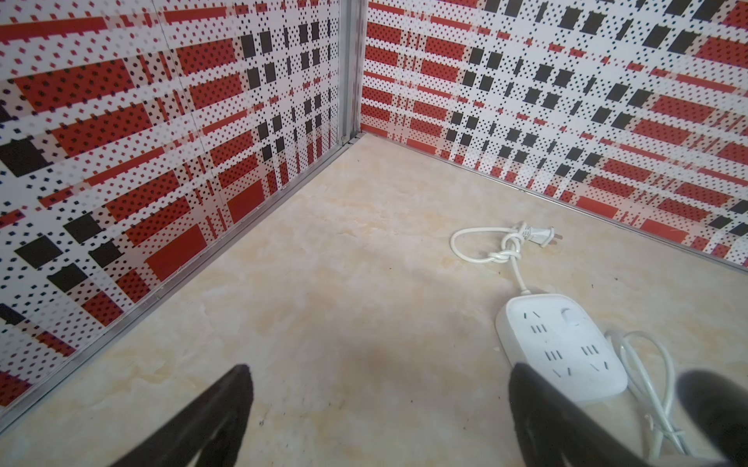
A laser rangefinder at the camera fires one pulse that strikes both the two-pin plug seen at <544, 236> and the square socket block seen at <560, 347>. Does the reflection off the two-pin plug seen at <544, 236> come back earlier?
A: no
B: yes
A

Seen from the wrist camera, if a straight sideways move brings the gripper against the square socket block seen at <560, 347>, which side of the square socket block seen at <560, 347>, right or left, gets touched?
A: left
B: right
A

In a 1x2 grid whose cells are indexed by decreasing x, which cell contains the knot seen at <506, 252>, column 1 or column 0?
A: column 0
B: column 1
A

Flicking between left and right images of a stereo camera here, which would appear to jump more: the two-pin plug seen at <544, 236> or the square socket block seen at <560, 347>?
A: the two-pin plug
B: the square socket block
B

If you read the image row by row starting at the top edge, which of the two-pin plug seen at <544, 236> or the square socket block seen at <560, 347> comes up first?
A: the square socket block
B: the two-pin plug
B

